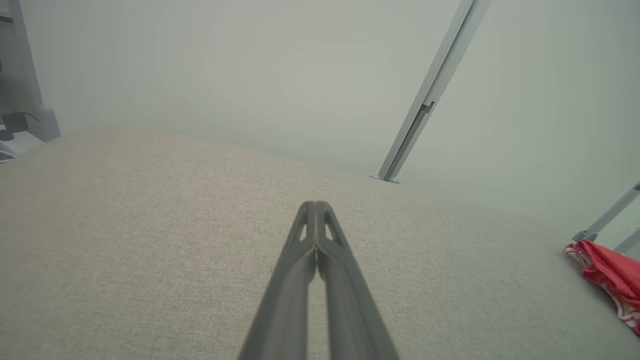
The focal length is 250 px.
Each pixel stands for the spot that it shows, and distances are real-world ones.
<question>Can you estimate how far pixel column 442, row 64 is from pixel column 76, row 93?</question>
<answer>About 96.9 cm.</answer>
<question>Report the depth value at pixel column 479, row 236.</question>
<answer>About 41.1 cm.</answer>
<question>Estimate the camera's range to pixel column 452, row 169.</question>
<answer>About 82.6 cm.</answer>
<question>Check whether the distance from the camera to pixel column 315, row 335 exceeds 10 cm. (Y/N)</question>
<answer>Y.</answer>
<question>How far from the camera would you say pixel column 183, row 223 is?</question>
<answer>About 25.7 cm.</answer>
